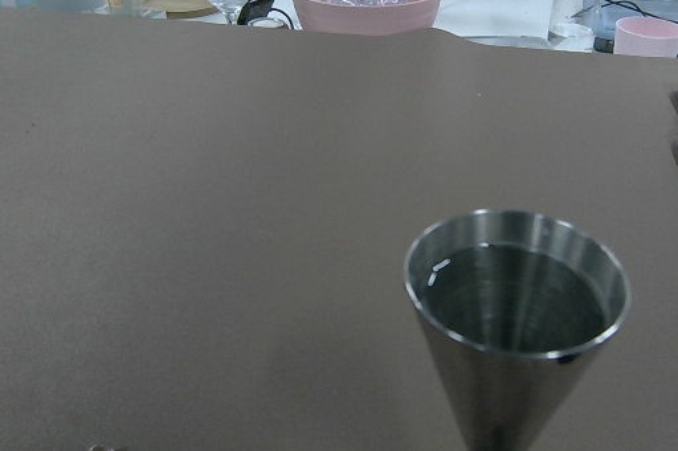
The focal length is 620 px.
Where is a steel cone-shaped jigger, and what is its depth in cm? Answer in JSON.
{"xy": [518, 296], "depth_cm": 15.2}
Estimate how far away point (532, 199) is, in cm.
36.3
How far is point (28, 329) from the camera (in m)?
0.267
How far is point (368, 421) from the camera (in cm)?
23.2
